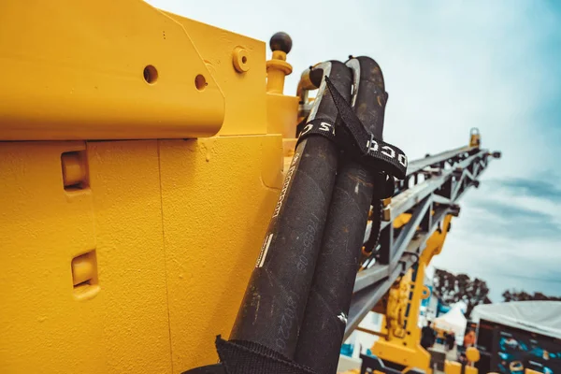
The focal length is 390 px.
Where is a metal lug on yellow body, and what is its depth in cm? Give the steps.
Pixel: (278, 63)
Edge pixels: (274, 93), (282, 33)
Size in the image = sqrt((282 - 274)**2 + (93 - 33)**2) = 61 px
Actual size ~ 15.4 cm
Distance from the camera = focal length * actual size / size in the image = 390 * 15.4 / 61 = 98.5 cm
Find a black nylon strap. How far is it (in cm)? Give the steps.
Pixel: (357, 138)
Edge pixels: (313, 119), (405, 173)
Size in the image = sqrt((405 - 313)**2 + (173 - 119)**2) = 107 px
Actual size ~ 16.4 cm
Distance from the camera = focal length * actual size / size in the image = 390 * 16.4 / 107 = 59.8 cm
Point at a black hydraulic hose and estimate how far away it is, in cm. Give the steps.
Pixel: (294, 232)
Edge pixels: (264, 344), (339, 64)
Size in the image = sqrt((339 - 264)**2 + (344 - 64)**2) = 290 px
Actual size ~ 39.5 cm
Distance from the camera = focal length * actual size / size in the image = 390 * 39.5 / 290 = 53.1 cm
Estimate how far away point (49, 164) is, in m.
0.390
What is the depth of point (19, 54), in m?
0.341
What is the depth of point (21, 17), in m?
0.340
